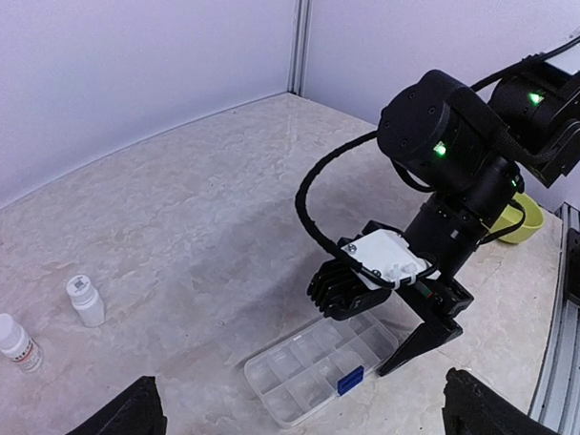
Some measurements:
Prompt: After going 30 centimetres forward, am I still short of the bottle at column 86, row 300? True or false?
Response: False.

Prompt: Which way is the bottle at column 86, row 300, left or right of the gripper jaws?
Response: left

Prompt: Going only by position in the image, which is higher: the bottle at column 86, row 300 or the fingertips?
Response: The bottle at column 86, row 300.

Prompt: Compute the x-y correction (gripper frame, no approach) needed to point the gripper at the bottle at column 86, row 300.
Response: 19.4 centimetres to the left, 8.6 centimetres down.

